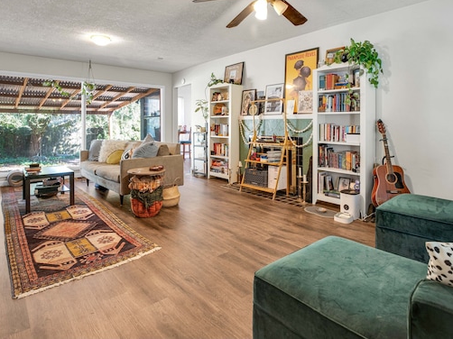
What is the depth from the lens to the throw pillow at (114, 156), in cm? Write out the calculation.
Opposite edges: (106, 162), (123, 150)
Real size across the line of sight ≈ 37.2 cm
Size in the image = sqrt((123 - 106)^2 + (162 - 150)^2) = 21 px
Focal length ≈ 280 px
Depth = focal length * real size / size in the image = 280 * 37.2 / 21 = 496.0 cm
